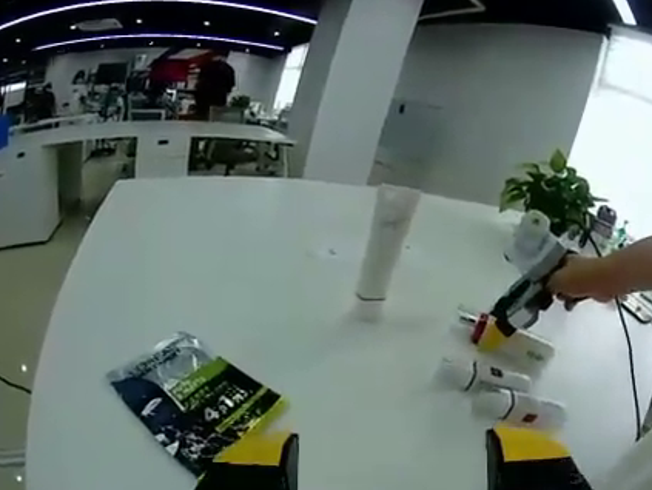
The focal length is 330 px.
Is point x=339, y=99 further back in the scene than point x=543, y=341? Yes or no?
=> Yes
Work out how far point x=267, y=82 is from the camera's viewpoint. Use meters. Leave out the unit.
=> 5.90
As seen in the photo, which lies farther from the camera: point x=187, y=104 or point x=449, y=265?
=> point x=187, y=104
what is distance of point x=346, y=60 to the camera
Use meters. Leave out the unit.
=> 2.46
